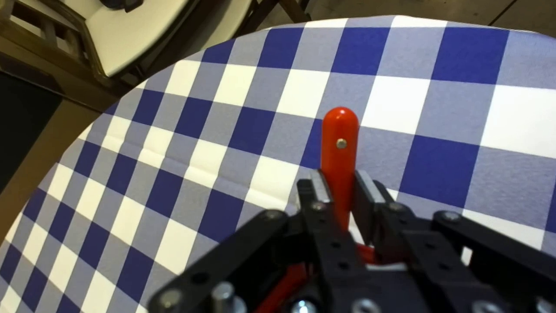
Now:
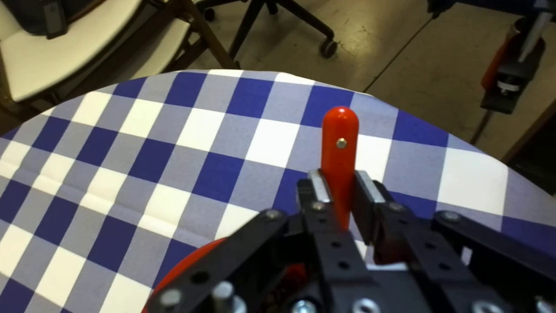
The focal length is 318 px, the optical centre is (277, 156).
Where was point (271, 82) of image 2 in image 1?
[386, 29]
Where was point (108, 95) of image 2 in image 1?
[198, 63]
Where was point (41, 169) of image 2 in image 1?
[143, 142]
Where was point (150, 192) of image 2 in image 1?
[253, 165]
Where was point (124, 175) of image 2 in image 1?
[224, 147]
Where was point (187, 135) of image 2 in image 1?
[287, 101]
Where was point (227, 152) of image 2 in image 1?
hidden
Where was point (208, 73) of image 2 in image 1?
[305, 26]
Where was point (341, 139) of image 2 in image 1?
moved
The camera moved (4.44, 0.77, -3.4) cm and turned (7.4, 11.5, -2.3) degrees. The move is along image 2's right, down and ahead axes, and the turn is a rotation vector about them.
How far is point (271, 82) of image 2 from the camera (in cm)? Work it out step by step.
Match in image 1: (386, 29)
Lens distortion: small
Corrected for the turn = (386, 29) rotated by (-7.4, -11.5, 2.3) degrees = (319, 82)
Parallax in x = 319 − 271 = 48 px
Pixels from centre = 319 − 277 = 42 px
Depth = (focal length × move right − pixels from centre × move ahead) / parallax = (318 × 4.44 − 42 × (-3.4)) / 48 = (1411.92 − (-142.8)) / 48 = 1554.72 / 48 = 32.4 cm
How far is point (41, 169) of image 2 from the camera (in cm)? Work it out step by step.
Match in image 1: (143, 142)
Lens distortion: small
Corrected for the turn = (143, 142) rotated by (-7.4, -11.5, 2.3) degrees = (59, 177)
Parallax in x = 59 − 41 = 18 px
Pixels from centre = 59 − 277 = -218 px
Depth = (focal length × move right − pixels from centre × move ahead) / parallax = (318 × 4.44 − (-218) × (-3.4)) / 18 = (1411.92 − 741.2) / 18 = 670.72 / 18 = 37.3 cm
